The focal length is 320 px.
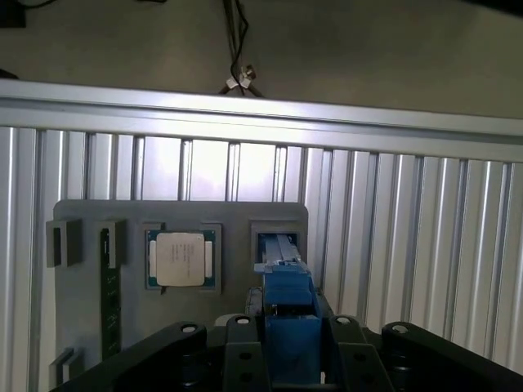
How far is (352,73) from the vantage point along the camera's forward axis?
110.7 centimetres

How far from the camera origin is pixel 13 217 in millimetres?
264

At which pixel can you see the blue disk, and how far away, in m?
(283, 287), 0.127 m

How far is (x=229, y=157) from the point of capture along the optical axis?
10.70 inches

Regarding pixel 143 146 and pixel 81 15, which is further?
pixel 81 15

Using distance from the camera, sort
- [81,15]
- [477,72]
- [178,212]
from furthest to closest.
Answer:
[477,72]
[81,15]
[178,212]

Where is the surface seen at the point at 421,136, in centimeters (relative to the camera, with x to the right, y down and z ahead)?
(14.0, -5.5, 28.0)

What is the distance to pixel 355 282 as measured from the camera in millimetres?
281

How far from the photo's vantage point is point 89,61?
1.054 m

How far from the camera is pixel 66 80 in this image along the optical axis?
3.449ft

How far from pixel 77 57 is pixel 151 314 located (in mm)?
1096

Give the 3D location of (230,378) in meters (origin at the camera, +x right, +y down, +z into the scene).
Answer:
(-0.007, 0.042, 0.075)

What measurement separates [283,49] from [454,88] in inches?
24.54

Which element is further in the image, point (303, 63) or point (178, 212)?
point (303, 63)

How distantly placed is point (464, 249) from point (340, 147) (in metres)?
0.145

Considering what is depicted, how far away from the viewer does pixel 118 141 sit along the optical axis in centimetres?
26.6

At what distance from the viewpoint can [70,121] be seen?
262 millimetres

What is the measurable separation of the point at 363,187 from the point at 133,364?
23.8 cm
